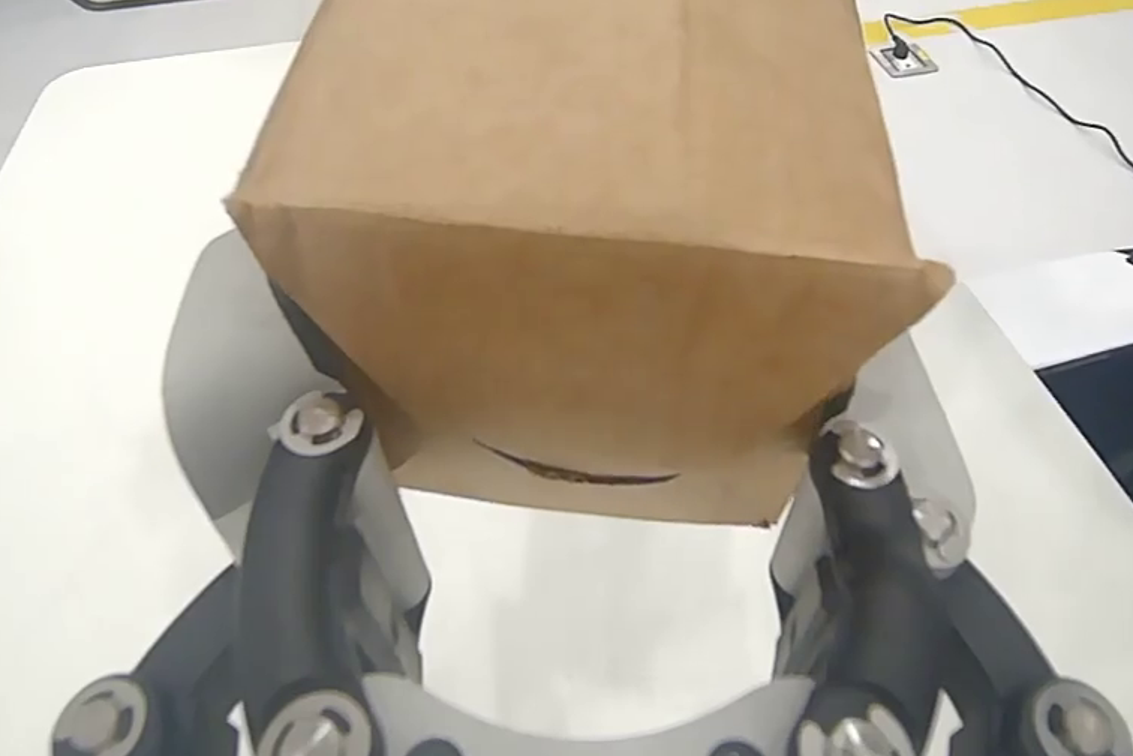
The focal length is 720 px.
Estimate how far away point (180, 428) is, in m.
0.09
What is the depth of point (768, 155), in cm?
8.2
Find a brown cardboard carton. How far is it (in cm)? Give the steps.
Pixel: (573, 173)
Endpoints: (260, 131), (908, 239)
Span in the image = √((908 − 260)² + (239 − 131)²) = 657 px
Real span ≈ 7.3 cm
Distance = focal length × real span / span in the image = 720 × 7.3 / 657 = 8.0 cm
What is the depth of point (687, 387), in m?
0.09
